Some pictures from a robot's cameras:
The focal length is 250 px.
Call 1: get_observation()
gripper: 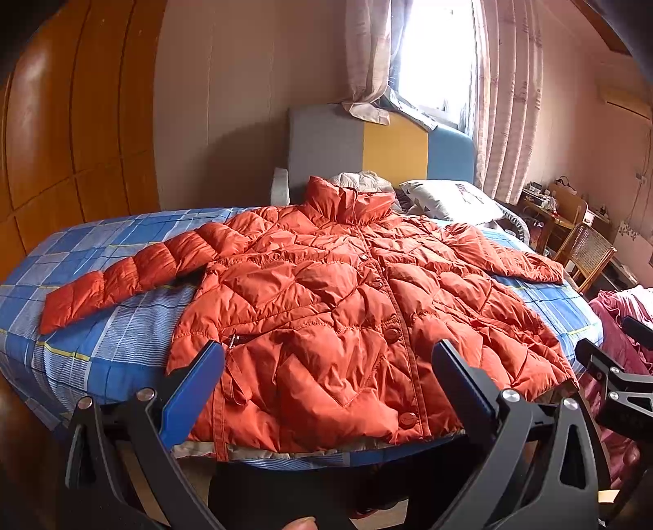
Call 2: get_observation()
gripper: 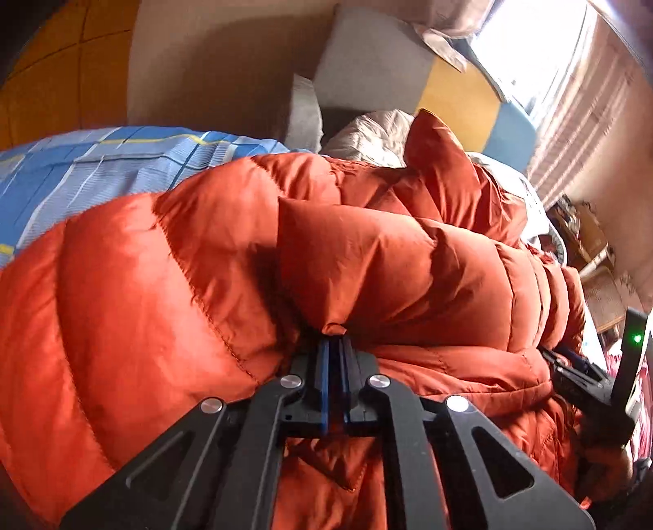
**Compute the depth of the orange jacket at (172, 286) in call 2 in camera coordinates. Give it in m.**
The orange jacket at (172, 286) in call 2 sits about 0.085 meters away.

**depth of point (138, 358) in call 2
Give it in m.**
Maybe 0.061 meters.

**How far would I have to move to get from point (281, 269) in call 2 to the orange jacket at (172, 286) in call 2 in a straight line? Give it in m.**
That's roughly 0.047 meters.

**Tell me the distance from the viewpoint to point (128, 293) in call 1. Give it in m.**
I'd say 0.293 meters.

